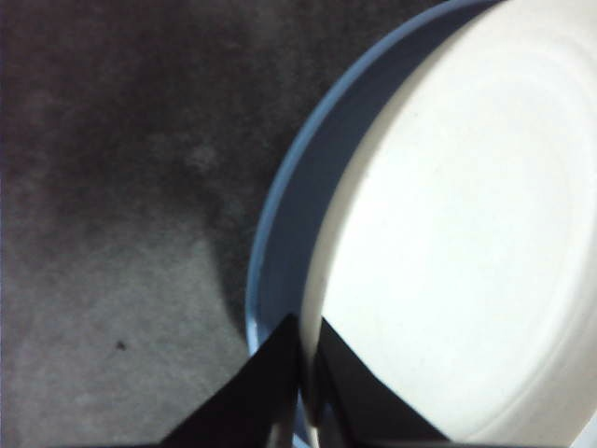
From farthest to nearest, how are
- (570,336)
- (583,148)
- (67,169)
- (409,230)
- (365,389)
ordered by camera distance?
1. (570,336)
2. (583,148)
3. (409,230)
4. (67,169)
5. (365,389)

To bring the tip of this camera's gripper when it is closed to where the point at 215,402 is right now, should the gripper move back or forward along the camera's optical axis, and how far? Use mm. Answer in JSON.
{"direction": "back", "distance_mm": 45}

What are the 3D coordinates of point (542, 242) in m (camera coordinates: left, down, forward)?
(-0.106, 0.008, 0.191)

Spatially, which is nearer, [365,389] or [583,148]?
[365,389]

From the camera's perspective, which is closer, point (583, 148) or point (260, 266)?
point (260, 266)

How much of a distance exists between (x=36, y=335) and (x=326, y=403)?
98 millimetres

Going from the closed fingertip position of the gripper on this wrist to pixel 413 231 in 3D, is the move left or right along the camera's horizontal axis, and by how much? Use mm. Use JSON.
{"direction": "right", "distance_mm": 37}

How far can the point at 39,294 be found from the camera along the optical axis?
13.0 cm

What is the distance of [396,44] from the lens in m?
0.155

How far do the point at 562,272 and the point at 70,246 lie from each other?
0.697 feet

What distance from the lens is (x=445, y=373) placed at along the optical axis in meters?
0.178

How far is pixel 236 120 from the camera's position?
0.143 metres

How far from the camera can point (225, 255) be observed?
0.155 metres

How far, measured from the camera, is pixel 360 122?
0.127 meters

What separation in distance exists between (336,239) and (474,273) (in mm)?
98

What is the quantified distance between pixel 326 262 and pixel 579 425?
19.5 cm

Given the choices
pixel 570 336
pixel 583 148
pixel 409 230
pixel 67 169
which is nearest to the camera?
pixel 67 169

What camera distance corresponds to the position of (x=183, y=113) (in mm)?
134

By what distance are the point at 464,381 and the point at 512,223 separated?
7.2 centimetres

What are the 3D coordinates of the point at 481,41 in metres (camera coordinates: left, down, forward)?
(-0.050, -0.052, 0.120)

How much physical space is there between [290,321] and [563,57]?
5.09 inches

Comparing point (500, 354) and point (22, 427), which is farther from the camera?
point (500, 354)

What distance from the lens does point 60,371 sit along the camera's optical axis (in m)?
0.139

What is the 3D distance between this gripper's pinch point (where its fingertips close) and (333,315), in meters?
0.011

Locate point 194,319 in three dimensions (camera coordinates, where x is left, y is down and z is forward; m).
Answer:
(0.041, 0.035, 0.156)

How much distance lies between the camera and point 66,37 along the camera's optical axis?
0.115 meters

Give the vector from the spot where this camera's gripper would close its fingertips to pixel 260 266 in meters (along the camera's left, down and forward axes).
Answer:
(0.018, -0.014, 0.035)
